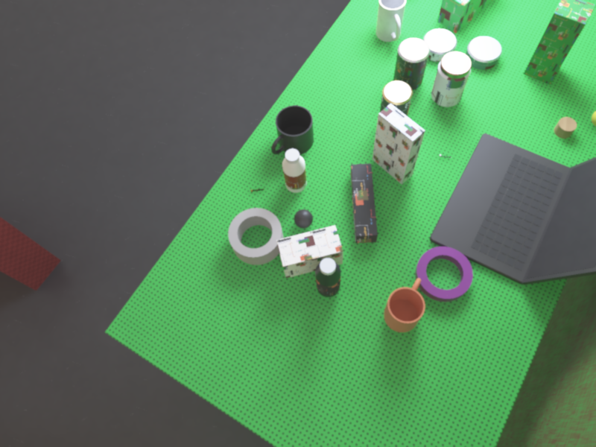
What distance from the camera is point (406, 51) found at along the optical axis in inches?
47.27

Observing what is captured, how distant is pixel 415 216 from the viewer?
1.147 metres

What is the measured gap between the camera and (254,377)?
1.025 metres

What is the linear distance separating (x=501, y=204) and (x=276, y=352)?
0.585 m

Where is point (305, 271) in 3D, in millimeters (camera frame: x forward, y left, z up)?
(1097, -15, -103)

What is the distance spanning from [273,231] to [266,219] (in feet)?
0.106

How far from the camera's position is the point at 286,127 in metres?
1.255

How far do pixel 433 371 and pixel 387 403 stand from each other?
0.111 metres

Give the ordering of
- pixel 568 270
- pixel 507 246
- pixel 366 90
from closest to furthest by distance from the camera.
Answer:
pixel 568 270 < pixel 507 246 < pixel 366 90

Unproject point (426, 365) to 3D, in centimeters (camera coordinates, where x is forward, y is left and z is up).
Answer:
(101.4, -25.4, -28.1)

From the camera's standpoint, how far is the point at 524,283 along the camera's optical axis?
1.055 metres

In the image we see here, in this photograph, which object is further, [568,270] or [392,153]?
[392,153]

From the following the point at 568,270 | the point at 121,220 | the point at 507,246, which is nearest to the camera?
the point at 568,270

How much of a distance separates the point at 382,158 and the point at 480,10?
0.554 metres

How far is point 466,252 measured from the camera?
1.092 meters

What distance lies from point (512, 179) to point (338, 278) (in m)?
0.478

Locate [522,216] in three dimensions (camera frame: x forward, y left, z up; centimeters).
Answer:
(111.7, -48.9, 1.5)

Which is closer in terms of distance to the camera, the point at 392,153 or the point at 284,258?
the point at 284,258

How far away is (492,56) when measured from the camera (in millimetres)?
1273

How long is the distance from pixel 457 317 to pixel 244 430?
83.9cm

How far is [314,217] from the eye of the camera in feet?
3.809

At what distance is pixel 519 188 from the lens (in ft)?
3.758
